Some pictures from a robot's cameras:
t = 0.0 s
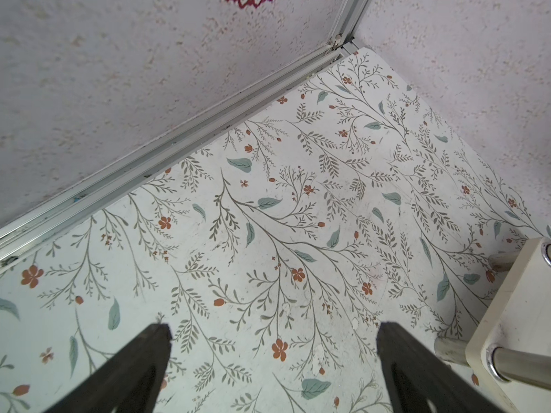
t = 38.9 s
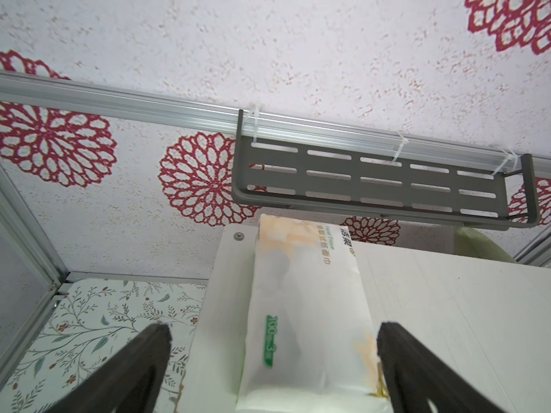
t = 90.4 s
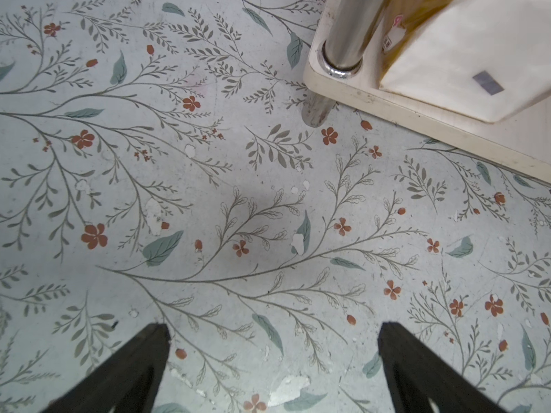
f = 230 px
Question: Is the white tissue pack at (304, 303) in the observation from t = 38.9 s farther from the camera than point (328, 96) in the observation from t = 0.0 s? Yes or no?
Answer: No

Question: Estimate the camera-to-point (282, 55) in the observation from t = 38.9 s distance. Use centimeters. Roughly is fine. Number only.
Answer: 32

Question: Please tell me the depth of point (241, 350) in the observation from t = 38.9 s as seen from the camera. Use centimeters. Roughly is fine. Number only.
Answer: 18

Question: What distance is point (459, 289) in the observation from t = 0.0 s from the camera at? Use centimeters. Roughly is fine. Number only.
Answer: 31

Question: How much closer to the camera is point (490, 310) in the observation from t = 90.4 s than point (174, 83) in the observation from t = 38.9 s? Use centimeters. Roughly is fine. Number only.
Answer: 15

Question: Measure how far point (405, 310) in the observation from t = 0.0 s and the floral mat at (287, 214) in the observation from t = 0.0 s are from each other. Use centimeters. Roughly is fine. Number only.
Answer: 18

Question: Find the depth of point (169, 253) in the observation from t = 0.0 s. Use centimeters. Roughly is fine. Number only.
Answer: 25

